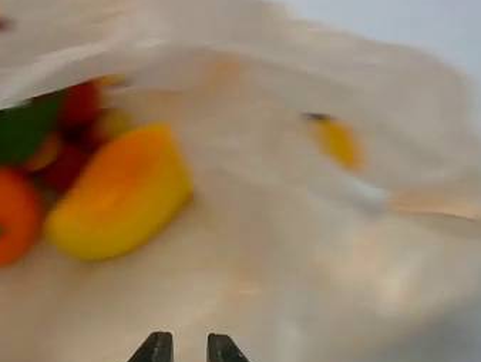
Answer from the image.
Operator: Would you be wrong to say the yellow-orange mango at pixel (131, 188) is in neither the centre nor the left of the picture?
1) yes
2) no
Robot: 1
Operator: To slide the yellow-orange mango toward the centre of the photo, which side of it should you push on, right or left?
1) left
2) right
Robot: 1
